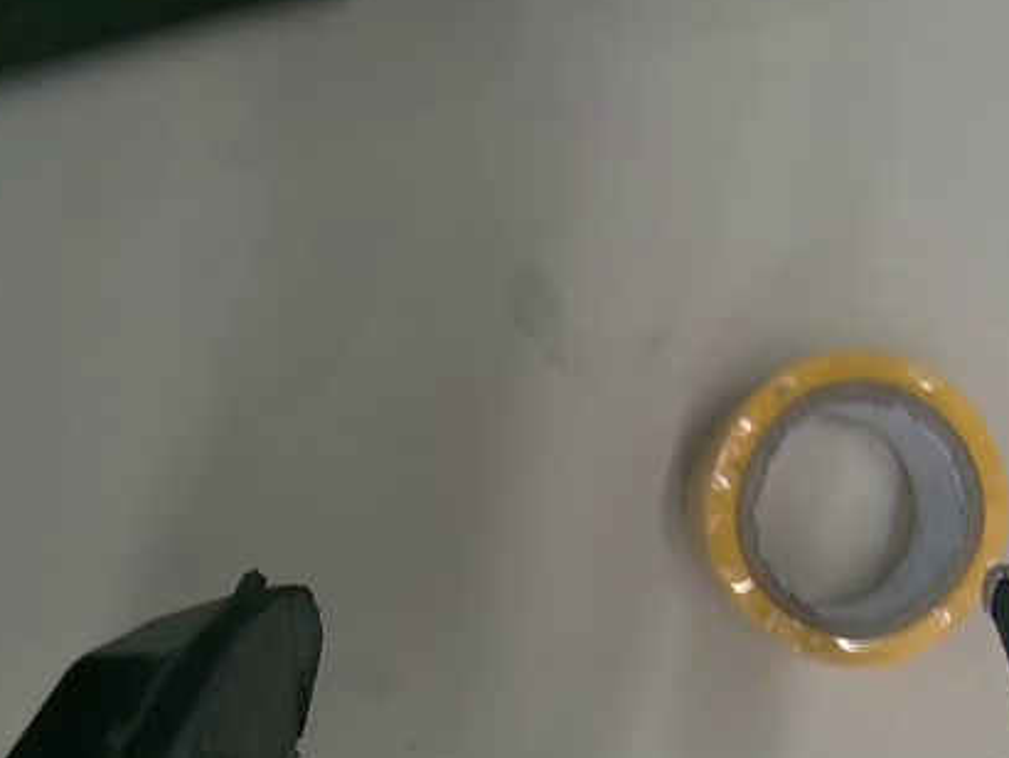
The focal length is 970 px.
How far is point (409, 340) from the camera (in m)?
0.144
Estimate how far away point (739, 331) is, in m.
0.148
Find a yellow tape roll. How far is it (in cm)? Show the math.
Location: (884, 382)
Edges: (746, 616), (964, 398)
Apparent size = √((964 - 746)² + (616 - 398)²) = 308 px
Real size ≈ 4.5 cm
Depth = focal length · real size / apparent size = 970 · 4.5 / 308 = 14.2 cm
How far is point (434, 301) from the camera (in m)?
0.144
